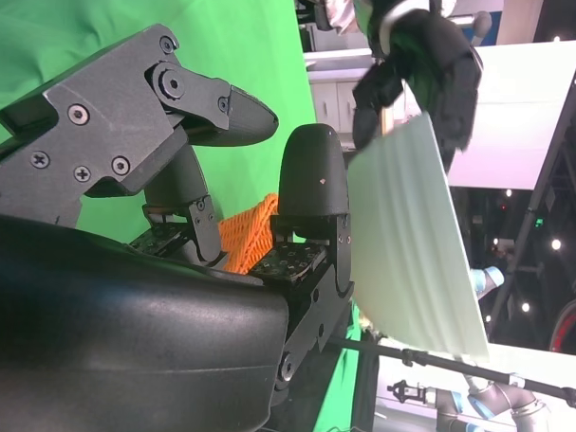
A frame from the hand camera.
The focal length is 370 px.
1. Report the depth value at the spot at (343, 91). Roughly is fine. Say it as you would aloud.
Seven feet
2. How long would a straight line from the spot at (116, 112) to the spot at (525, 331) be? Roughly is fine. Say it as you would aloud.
Twenty feet
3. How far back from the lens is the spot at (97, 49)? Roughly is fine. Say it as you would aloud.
One foot
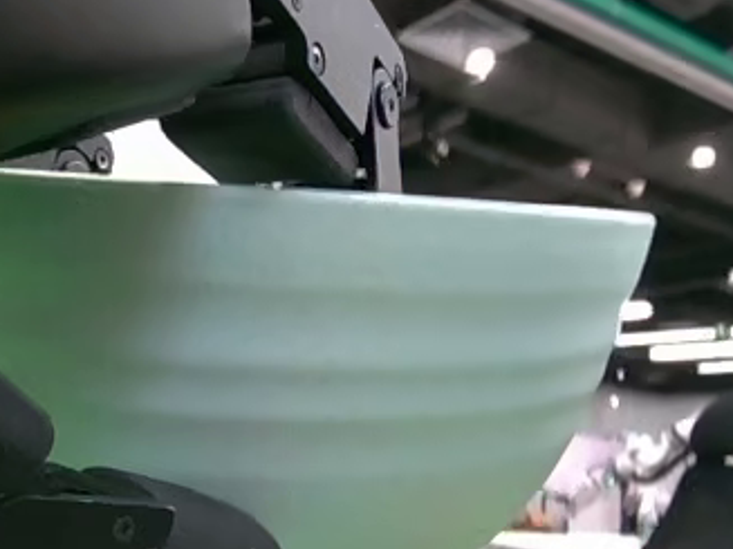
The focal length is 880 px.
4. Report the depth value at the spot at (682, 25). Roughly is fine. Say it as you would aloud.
Fourteen feet
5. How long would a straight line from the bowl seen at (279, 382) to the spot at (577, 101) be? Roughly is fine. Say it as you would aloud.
Seventeen feet
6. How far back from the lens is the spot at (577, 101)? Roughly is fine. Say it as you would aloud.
Sixteen feet
